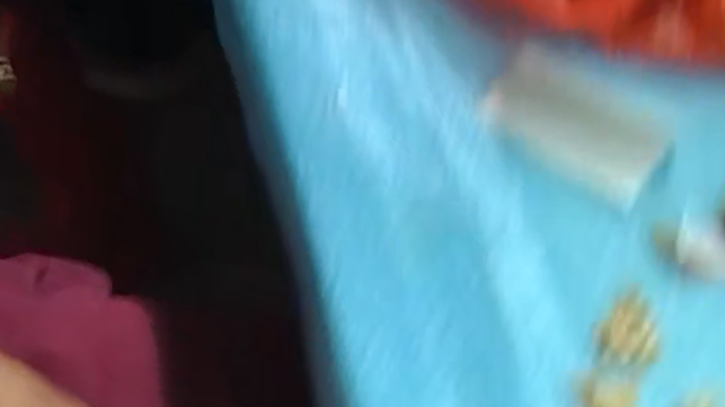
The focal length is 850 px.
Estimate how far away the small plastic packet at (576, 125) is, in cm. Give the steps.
Endpoints: (495, 78), (650, 179)
Real size ~ 8.2 cm
Size in pixels = sqrt((650 - 495)**2 + (179 - 78)**2) = 185 px
Depth = focal length * real size / size in pixels = 850 * 8.2 / 185 = 37.7 cm
